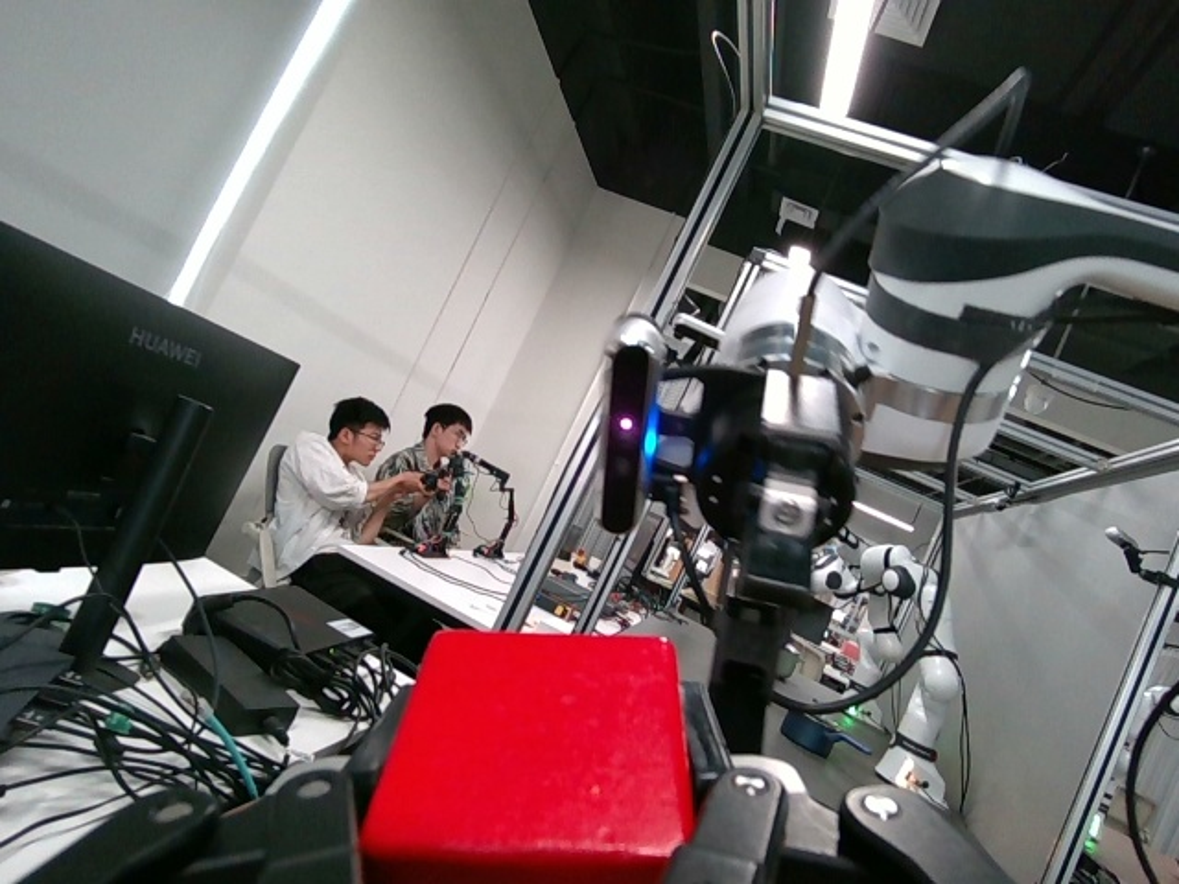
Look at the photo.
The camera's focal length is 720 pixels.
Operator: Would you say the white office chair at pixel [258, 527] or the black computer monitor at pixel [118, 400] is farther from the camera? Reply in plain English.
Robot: Of the white office chair at pixel [258, 527] and the black computer monitor at pixel [118, 400], the camera is farther from the white office chair.
